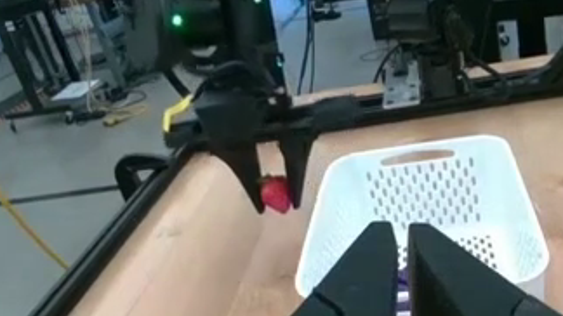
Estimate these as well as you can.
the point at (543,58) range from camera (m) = 0.79
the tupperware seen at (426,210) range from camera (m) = 0.50
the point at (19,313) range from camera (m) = 2.18
